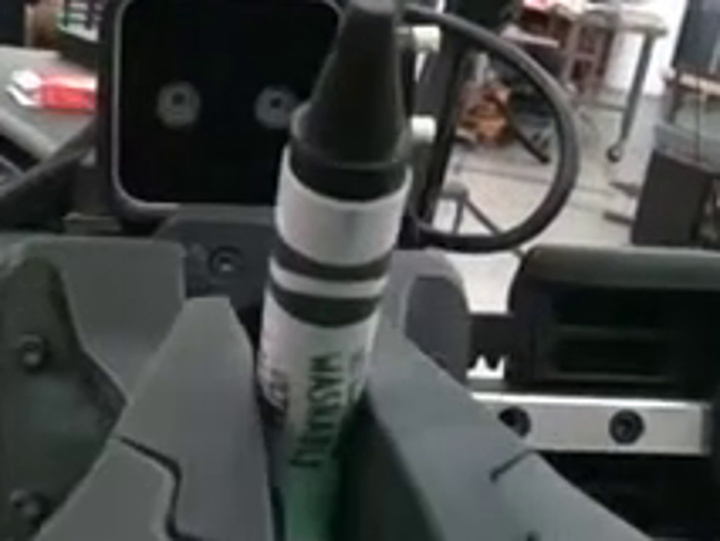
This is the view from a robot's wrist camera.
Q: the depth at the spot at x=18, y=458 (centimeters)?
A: roughly 20.9 cm
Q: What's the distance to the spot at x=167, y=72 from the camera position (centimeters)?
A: roughly 21.9 cm
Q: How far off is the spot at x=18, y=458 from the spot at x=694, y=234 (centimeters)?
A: roughly 488.9 cm
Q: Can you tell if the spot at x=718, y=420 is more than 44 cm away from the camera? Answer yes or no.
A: no
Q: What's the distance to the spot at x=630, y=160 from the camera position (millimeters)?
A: roughly 5595 mm
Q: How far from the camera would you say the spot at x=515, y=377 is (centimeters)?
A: roughly 24.2 cm
